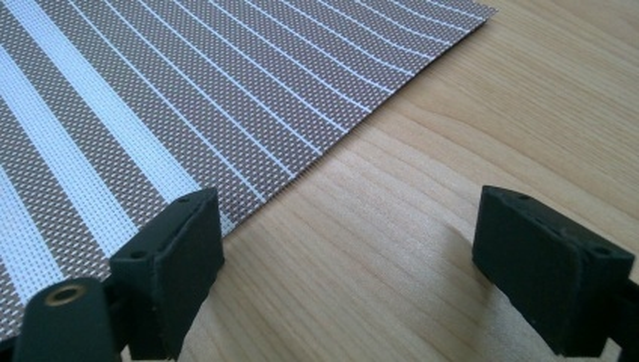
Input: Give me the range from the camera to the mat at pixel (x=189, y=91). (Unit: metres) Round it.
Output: Looks like 0.13 meters.
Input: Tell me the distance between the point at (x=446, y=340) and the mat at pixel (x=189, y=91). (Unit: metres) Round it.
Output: I get 0.13 meters.
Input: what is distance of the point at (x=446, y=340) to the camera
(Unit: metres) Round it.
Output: Its depth is about 0.09 meters.
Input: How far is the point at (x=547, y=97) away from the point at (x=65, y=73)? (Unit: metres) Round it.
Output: About 0.20 meters.
